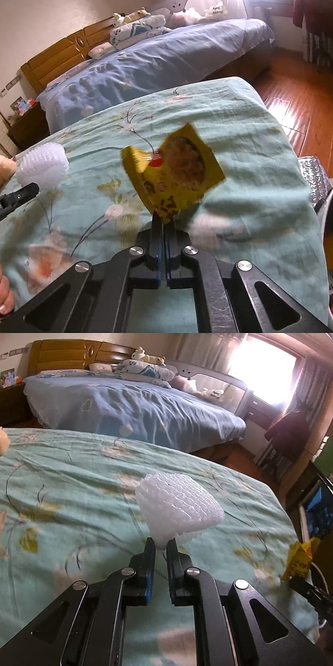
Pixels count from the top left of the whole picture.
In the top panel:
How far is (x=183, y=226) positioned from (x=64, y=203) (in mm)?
160

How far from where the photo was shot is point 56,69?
171.6 cm

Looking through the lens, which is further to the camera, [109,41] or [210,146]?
[109,41]

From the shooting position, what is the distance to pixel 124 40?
54.18 inches

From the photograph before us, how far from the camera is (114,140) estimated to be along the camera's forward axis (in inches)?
9.86

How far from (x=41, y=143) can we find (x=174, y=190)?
0.47 meters

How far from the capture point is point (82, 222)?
0.16 m

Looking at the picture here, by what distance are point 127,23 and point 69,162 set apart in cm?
180.8

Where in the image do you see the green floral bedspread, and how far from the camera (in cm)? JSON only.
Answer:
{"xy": [255, 146], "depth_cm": 15.7}

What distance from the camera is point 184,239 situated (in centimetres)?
8.9

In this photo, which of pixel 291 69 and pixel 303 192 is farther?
pixel 291 69

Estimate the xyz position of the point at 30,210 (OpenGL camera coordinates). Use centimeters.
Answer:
(-22.0, -7.0, -21.4)

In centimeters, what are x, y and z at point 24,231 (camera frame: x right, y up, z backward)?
(-21.4, -9.7, -18.6)

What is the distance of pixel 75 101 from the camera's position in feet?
1.46

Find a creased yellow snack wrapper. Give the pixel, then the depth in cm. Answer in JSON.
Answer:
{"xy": [176, 172], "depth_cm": 10.4}

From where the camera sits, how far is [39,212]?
0.20m

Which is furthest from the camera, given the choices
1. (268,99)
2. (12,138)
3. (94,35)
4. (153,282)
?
(94,35)

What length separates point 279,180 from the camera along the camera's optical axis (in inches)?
4.95

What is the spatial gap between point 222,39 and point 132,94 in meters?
0.64
